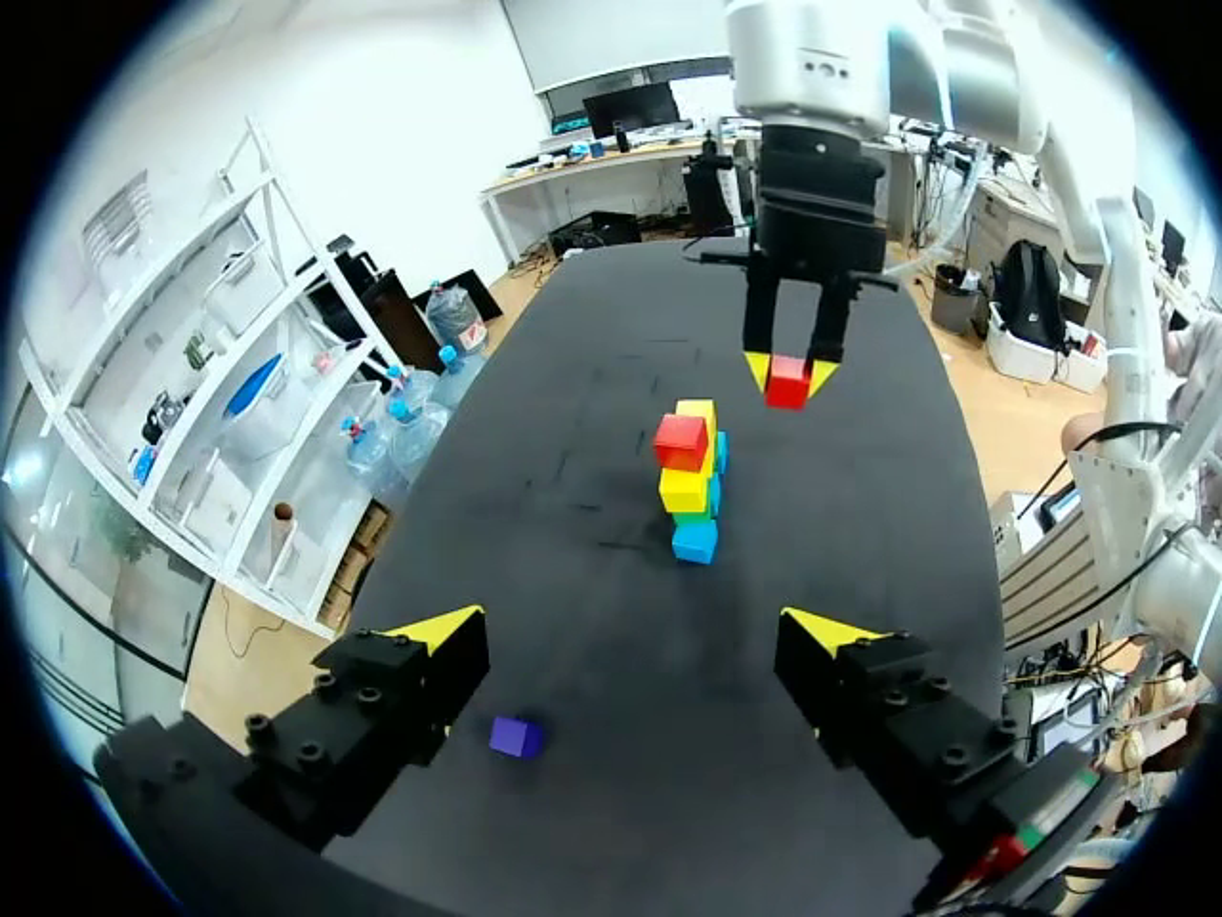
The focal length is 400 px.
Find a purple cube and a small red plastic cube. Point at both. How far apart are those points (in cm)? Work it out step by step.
Purple cube: pixel (516, 736), depth ≈ 25.3 cm
Small red plastic cube: pixel (680, 440), depth ≈ 27.3 cm
Difference in the image plane ≈ 25.9 cm
Depth difference = 27.3 - 25.3 = 2.0 cm
Distance = sqrt(difference in the image plane^2 + depth difference^2) = sqrt(25.9^2 + 2.0^2) = 26.0 cm
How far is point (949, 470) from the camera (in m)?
0.320
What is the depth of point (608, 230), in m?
2.336
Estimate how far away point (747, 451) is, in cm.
39.7
